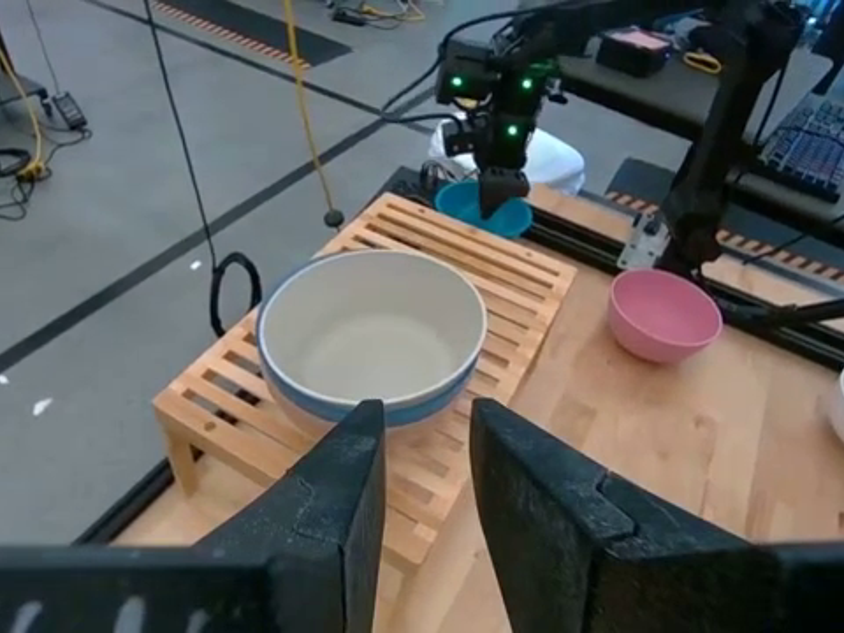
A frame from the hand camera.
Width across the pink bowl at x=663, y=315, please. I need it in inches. Looks like 5.9 inches.
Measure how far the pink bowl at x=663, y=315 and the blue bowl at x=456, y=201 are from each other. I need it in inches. Roughly 14.4 inches.
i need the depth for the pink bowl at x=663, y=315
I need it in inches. Close to 31.8 inches.
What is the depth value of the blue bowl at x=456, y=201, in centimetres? Roughly 94.6 centimetres.
